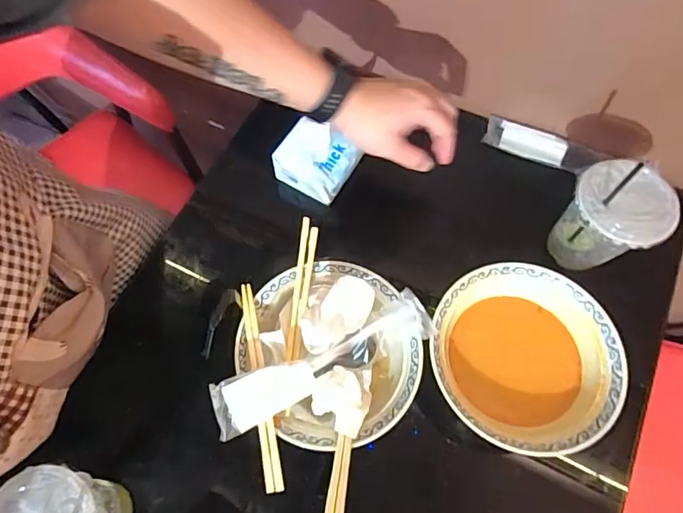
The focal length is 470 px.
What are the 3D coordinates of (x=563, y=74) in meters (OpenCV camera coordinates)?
(0.264, -0.218, 0.577)

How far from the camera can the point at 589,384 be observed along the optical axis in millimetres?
486

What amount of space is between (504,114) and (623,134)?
0.482 feet

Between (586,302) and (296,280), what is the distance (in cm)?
30.4

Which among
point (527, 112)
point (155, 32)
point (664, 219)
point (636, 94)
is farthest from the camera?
point (527, 112)

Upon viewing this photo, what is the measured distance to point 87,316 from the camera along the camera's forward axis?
0.450m

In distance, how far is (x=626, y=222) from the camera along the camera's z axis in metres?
0.488

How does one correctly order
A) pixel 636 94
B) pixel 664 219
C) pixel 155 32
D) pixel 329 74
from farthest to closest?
pixel 636 94, pixel 664 219, pixel 329 74, pixel 155 32

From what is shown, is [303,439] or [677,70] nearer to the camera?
[303,439]

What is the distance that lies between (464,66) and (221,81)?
363mm

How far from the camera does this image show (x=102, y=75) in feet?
2.809

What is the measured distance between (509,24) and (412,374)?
0.403m

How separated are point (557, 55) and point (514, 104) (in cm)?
9.7

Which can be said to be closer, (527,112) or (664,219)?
(664,219)

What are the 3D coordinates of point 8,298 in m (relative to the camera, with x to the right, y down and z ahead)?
(-0.243, 0.031, 0.328)

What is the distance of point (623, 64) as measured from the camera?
1.775 feet

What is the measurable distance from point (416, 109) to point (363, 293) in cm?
18.2

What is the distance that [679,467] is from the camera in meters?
0.837

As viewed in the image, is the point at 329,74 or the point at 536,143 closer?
the point at 329,74

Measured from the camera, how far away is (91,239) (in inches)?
19.46

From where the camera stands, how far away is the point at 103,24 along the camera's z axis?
1.064 ft

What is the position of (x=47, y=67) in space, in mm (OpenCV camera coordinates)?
(-569, -364, 863)

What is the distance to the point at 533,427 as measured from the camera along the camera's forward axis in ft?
1.561
